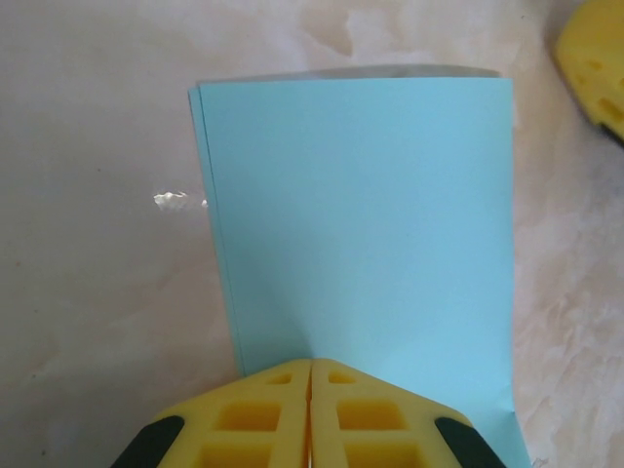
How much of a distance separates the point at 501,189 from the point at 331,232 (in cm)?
6.6

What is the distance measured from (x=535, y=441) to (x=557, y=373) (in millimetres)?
30

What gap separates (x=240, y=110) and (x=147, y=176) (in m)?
0.022

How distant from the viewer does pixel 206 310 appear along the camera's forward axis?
0.256 feet

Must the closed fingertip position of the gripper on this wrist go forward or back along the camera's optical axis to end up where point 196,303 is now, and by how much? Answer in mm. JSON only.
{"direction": "back", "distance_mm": 17}

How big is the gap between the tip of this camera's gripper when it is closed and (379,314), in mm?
25

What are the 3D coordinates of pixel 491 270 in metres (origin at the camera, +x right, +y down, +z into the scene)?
(0.061, 0.011, 0.126)

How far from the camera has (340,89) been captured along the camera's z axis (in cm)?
8.6

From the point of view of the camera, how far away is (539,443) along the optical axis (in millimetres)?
161

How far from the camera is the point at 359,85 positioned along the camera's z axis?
8.9 cm

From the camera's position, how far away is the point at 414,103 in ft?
0.322

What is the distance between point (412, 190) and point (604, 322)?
145mm

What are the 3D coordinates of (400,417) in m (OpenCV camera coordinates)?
(0.016, 0.031, 0.066)

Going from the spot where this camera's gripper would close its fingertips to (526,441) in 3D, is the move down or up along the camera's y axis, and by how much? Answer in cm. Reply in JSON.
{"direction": "down", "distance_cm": 4.9}

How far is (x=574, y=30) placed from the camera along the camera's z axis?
0.354ft

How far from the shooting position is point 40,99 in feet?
0.194

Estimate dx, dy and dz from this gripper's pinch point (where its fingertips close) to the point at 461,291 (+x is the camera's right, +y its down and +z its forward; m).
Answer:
(0.048, -0.018, 0.025)

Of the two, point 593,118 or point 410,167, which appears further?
point 593,118

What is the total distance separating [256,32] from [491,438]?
0.152 meters

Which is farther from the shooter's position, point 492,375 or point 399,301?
point 492,375

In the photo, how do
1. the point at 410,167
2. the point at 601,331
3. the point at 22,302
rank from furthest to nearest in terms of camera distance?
the point at 601,331 → the point at 410,167 → the point at 22,302

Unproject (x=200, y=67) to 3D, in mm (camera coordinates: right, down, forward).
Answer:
(-19, -31, 70)

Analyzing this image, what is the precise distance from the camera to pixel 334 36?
0.084m

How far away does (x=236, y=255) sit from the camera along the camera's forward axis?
0.079m

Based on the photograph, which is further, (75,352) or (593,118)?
(593,118)

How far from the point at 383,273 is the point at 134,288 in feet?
0.198

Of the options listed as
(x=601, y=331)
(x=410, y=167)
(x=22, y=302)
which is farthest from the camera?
(x=601, y=331)
